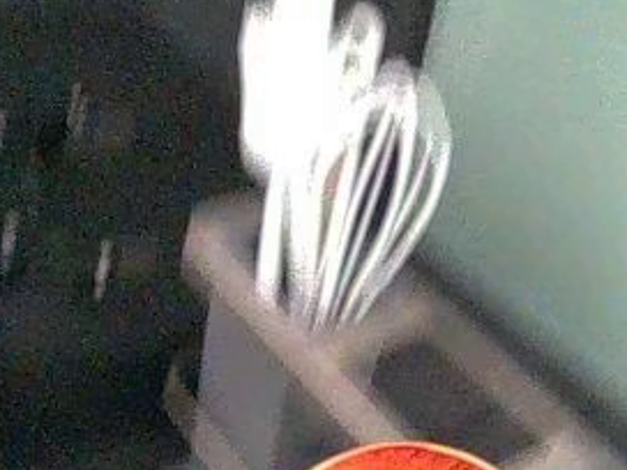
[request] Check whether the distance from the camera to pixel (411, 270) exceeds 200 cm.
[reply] no
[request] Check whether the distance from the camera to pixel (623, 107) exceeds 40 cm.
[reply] yes
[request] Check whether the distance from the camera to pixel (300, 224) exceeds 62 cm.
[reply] no
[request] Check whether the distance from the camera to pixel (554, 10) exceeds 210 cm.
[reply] no
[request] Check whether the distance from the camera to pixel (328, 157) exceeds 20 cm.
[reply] yes
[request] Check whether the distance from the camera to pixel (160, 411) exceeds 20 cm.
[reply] yes
